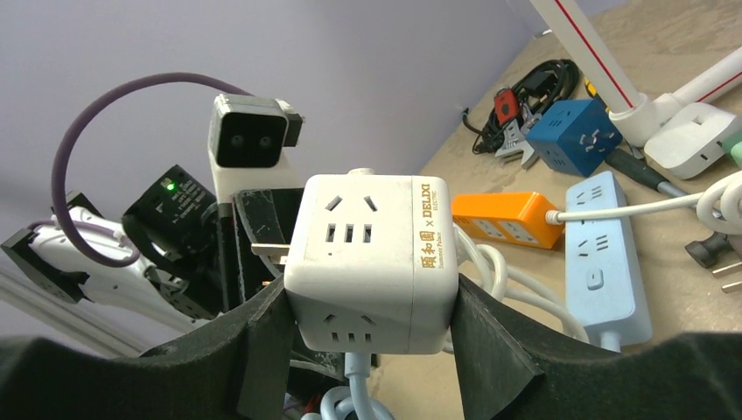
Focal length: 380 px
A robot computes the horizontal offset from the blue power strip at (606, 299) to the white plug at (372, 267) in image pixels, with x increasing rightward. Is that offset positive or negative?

Negative.

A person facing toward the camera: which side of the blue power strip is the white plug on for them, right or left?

Right.

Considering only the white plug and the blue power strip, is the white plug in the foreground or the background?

The foreground.

